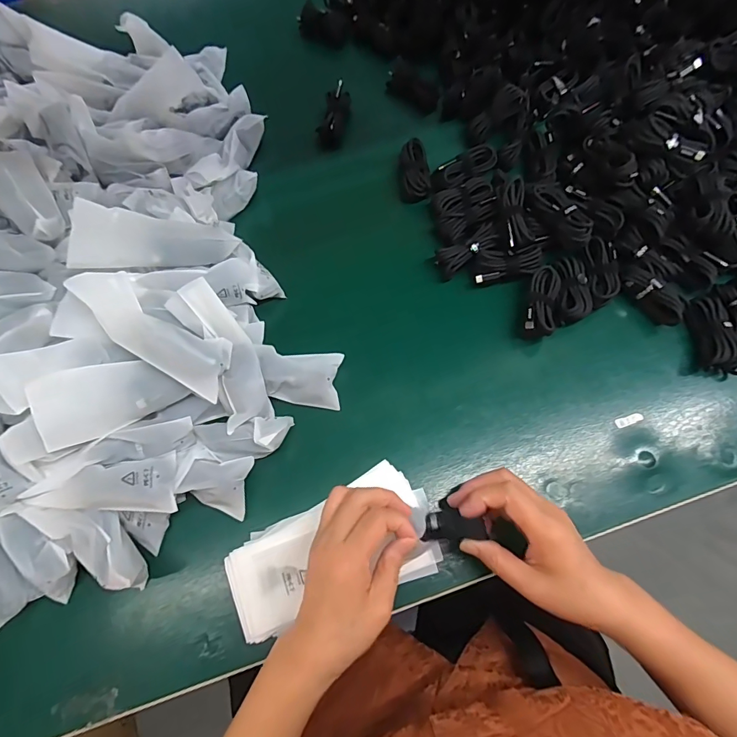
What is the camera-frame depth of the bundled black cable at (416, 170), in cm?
51.4
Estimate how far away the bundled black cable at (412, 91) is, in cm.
57.1
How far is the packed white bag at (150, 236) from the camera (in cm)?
41.4
